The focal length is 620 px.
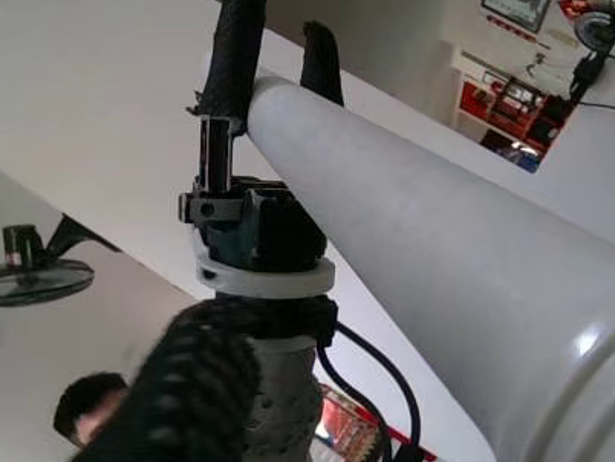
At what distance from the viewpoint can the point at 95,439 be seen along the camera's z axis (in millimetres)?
80

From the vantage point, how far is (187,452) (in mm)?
74

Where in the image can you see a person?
[103,409]

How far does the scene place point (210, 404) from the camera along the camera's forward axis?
0.082 m

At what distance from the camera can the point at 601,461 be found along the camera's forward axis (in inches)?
5.08

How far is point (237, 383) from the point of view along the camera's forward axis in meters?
0.089

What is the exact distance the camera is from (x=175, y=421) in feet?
0.253
